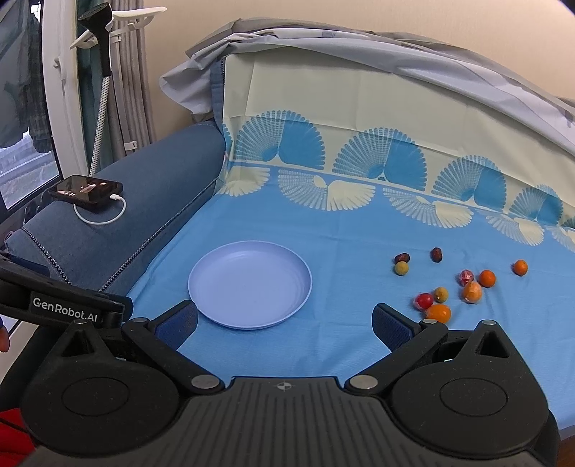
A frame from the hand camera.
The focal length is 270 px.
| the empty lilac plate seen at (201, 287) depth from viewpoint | 42 centimetres |
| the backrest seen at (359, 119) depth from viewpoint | 67 centimetres |
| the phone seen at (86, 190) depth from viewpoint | 37 centimetres |
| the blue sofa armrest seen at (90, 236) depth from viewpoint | 33 centimetres |
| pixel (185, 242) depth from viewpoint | 53 centimetres |
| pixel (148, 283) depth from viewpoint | 42 centimetres |
